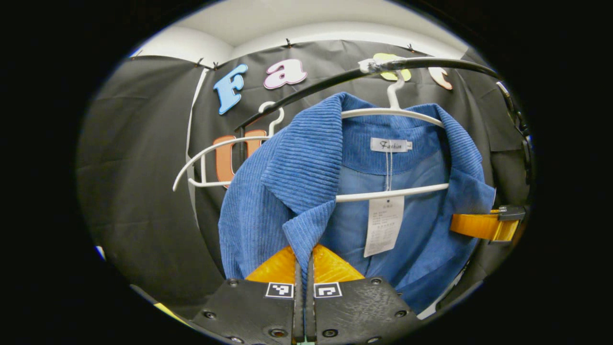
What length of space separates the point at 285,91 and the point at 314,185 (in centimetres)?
65.3

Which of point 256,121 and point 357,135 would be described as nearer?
point 357,135

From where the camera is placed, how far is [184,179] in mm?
611

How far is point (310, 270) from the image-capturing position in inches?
3.35

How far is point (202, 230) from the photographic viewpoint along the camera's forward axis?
706 millimetres

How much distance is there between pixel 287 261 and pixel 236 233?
0.214ft

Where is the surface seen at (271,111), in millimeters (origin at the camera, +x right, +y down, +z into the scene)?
(-69, -146, 278)

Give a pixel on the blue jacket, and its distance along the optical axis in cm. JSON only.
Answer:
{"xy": [287, 191], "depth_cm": 11.3}

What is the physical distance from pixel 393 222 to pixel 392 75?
2.280 feet

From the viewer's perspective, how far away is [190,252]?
1.850ft

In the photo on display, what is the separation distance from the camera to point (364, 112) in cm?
12.3

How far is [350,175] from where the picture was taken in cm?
15.6

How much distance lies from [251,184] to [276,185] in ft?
0.086

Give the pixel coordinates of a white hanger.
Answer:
(392, 194)

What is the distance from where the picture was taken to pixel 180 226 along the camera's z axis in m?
0.552

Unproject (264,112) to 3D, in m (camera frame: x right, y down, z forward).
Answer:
(-0.083, -0.146, 0.278)

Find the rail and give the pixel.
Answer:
(431, 63)

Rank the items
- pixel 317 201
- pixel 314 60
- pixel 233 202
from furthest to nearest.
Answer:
1. pixel 314 60
2. pixel 233 202
3. pixel 317 201

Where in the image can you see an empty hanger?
(210,160)

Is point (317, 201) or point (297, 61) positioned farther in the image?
point (297, 61)

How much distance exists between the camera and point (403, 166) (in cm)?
15.1
